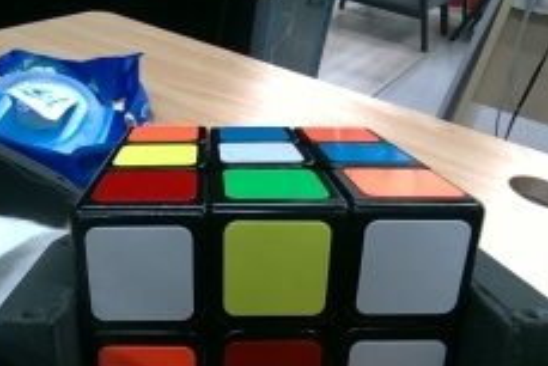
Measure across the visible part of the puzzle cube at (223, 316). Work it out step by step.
True size ~ 5.3 cm
Edges: (80, 313), (460, 321)
Size in pixels = sqrt((460 - 80)**2 + (321 - 313)**2) = 380 px
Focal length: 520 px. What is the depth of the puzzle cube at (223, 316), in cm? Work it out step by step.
Depth = focal length * true size / size in pixels = 520 * 5.3 / 380 = 7.3 cm
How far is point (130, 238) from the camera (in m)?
0.067
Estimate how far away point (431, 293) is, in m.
0.072
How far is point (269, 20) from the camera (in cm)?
149.9
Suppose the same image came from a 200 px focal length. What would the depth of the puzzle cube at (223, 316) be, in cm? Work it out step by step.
Depth = focal length * true size / size in pixels = 200 * 5.3 / 380 = 2.8 cm
